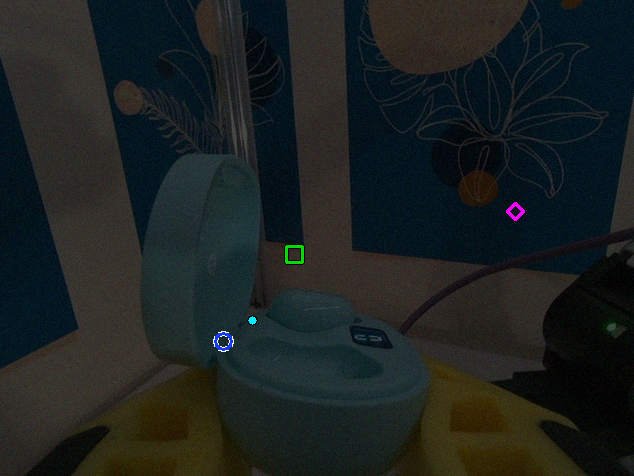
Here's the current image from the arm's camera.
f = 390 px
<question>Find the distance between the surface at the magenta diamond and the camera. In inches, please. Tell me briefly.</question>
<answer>24.7 inches or so.</answer>
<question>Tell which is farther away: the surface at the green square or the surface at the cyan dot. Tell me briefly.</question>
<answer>The surface at the green square, by depth.</answer>
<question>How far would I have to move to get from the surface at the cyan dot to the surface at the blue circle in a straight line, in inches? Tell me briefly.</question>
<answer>About 0.3 inches, straight-line.</answer>
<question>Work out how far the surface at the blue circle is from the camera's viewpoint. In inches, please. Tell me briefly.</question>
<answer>That's 3.1 inches.</answer>
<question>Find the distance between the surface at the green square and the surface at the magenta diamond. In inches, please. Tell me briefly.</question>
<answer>Estimated: 17.5 inches.</answer>
